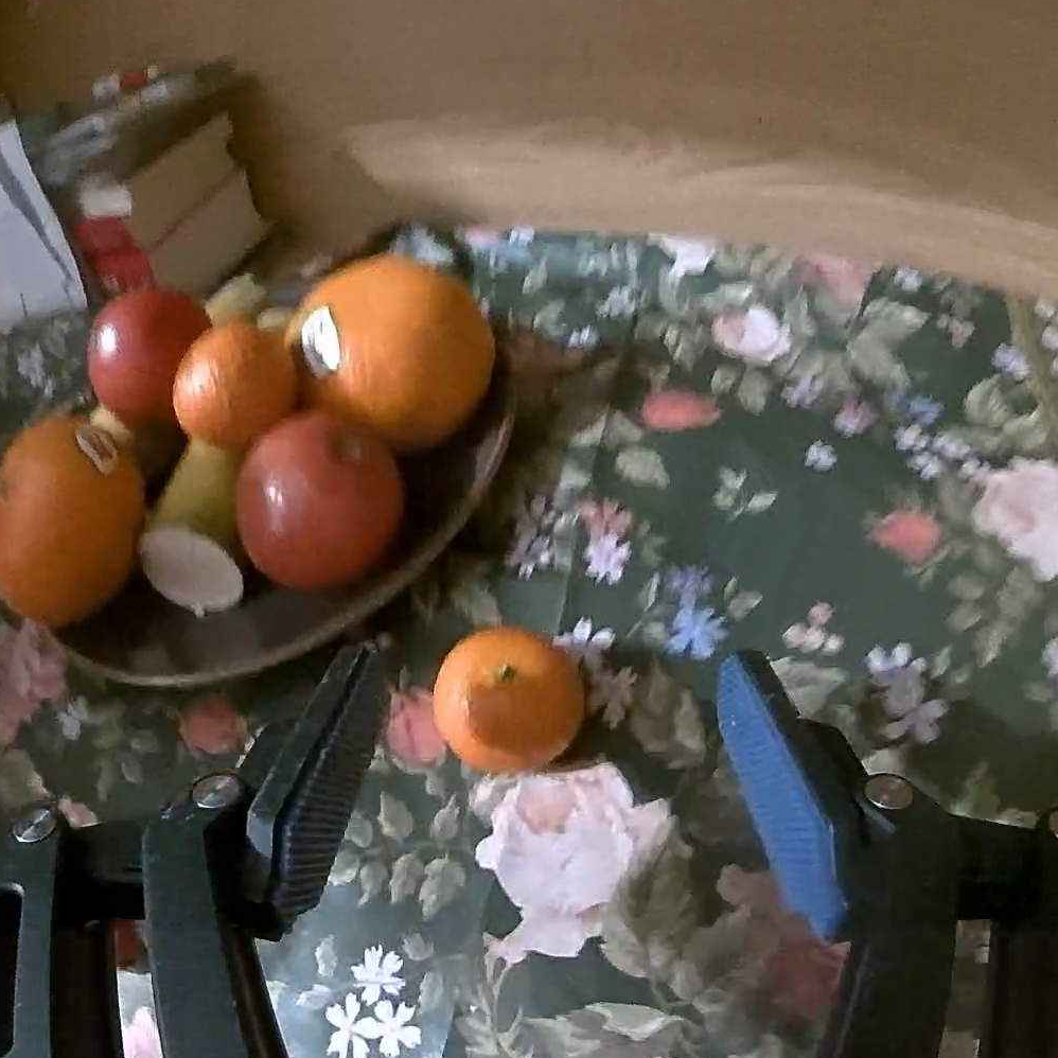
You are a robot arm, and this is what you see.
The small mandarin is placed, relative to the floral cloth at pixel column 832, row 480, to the left in this shot.
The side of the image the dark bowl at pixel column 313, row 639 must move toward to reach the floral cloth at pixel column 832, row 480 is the right.
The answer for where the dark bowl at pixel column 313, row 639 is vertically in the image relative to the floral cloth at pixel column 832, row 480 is down.
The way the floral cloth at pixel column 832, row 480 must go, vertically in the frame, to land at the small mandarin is down.
